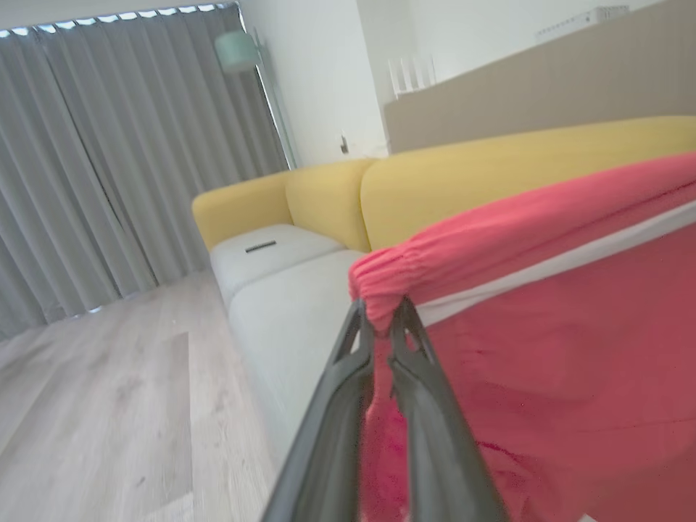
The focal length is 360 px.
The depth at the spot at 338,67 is 1.90 metres.
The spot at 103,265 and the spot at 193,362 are 2.00 metres apart.
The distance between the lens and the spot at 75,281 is 2.99 metres.
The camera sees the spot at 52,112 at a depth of 2.77 metres.
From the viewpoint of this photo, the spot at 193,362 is 1.67 metres away.
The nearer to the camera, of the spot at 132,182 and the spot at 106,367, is the spot at 106,367.
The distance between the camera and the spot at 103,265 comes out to 3.10 metres.
